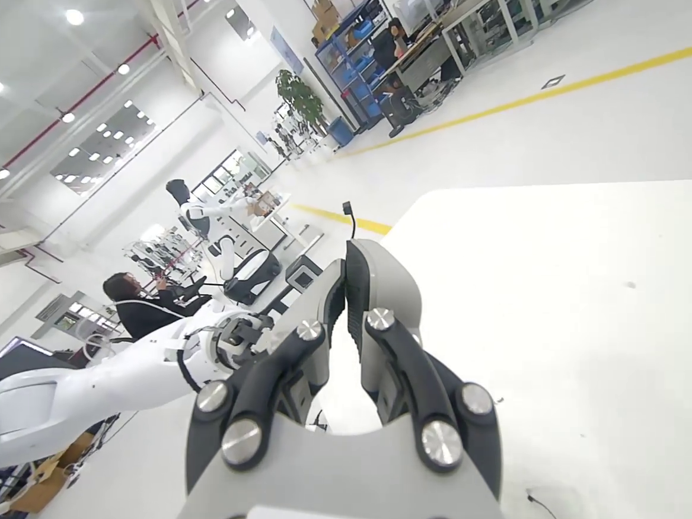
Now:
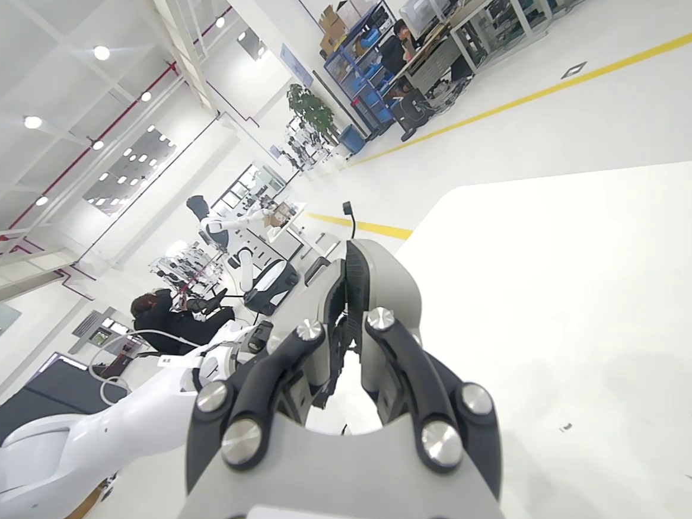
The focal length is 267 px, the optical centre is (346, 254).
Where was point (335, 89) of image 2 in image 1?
[325, 79]
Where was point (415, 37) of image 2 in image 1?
[408, 33]
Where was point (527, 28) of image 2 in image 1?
[514, 36]
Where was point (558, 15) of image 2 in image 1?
[543, 25]
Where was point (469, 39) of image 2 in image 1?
[459, 40]
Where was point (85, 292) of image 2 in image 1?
[51, 274]
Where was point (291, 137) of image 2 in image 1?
[278, 125]
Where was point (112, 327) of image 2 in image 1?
[80, 312]
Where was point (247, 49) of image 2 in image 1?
[235, 28]
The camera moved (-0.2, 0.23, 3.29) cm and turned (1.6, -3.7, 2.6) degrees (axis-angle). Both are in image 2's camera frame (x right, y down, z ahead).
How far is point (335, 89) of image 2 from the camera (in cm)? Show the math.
Match in image 1: (325, 79)
Lens distortion: small
Corrected for the turn = (325, 79) rotated by (-1.6, 3.7, -2.6) degrees = (335, 91)
Shift in y = 91 − 89 = 2 px, too small to triangulate
Depth by eye ≈ 436.0 cm
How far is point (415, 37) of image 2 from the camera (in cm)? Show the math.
Match in image 1: (408, 33)
Lens distortion: small
Corrected for the turn = (408, 33) rotated by (-1.6, 3.7, -2.6) degrees = (415, 39)
Shift in y = 39 − 37 = 2 px, too small to triangulate
Depth by eye ≈ 337.4 cm
